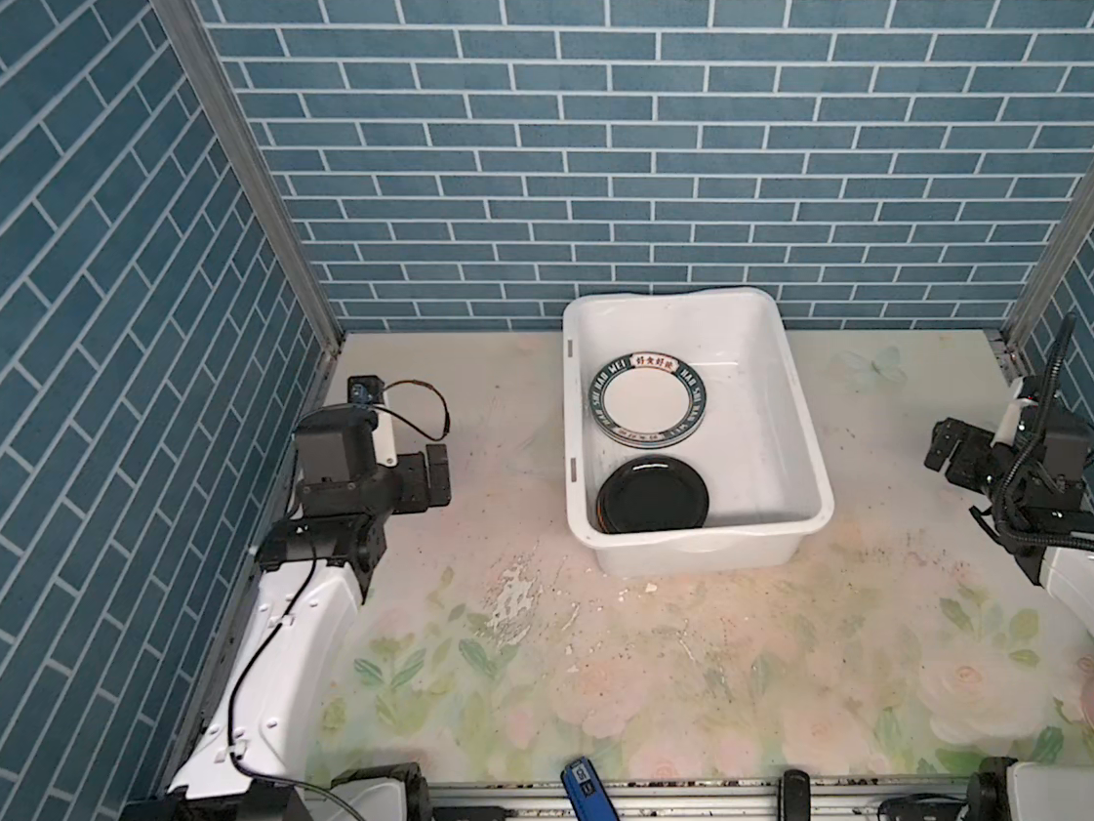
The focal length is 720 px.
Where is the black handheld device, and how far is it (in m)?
(794, 791), 0.750 m
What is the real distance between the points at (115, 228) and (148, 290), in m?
0.08
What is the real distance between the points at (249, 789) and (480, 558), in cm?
56.5
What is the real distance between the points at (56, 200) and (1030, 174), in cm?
117.7
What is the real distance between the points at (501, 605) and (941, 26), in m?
0.91
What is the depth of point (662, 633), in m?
0.90
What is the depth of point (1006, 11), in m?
0.87
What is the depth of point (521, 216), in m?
1.09
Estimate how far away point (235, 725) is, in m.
0.44
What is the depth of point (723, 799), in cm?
79.7
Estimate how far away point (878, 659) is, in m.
0.88
